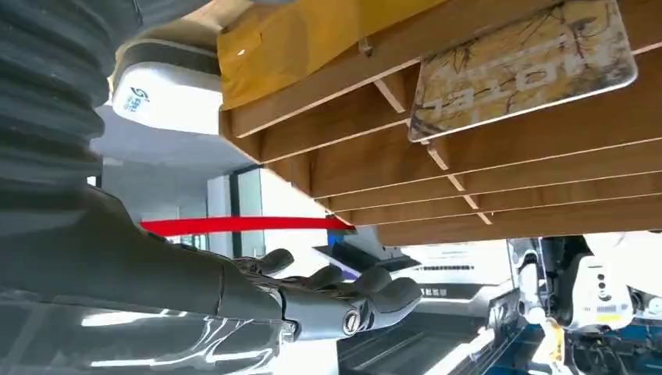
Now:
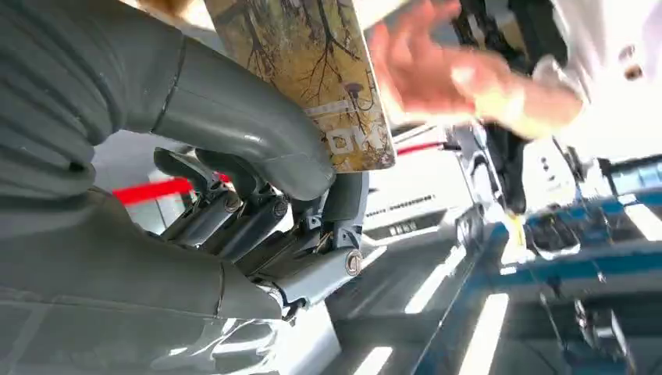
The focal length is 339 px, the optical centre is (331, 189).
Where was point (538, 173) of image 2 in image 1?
[592, 289]
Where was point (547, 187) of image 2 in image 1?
[600, 306]
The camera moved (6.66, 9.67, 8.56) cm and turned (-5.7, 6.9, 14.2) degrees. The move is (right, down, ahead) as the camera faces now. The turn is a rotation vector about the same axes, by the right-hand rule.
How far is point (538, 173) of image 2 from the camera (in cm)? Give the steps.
Match in image 1: (592, 289)
Lens distortion: small
With the camera's turn undone = (592, 289) rotated by (5.7, -6.9, -14.2) degrees = (540, 192)
Parallax in y = 192 - 173 = 19 px
Pixels from centre = 192 - 189 = 3 px
Depth = (focal length × move down - pixels from centre × move ahead) / parallax = (339 × 9.67 - 3 × 8.56) / 19 = (3278.13 - 25.68) / 19 = 3252.45 / 19 = 171.2 cm
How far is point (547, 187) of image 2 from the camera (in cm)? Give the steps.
Match in image 1: (600, 306)
Lens distortion: small
With the camera's turn undone = (600, 306) rotated by (5.7, -6.9, -14.2) degrees = (549, 205)
Parallax in y = 205 - 187 = 18 px
Pixels from centre = 205 - 189 = 16 px
Depth = (focal length × move down - pixels from centre × move ahead) / parallax = (339 × 9.67 - 16 × 8.56) / 18 = (3278.13 - 136.96) / 18 = 3141.17 / 18 = 174.5 cm
